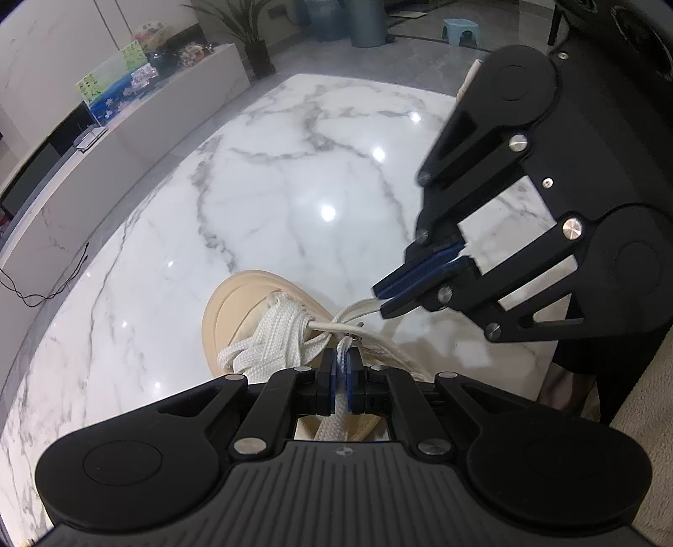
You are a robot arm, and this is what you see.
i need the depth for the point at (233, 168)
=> 416 millimeters
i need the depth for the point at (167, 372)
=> 273 millimeters
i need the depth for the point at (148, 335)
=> 299 millimeters
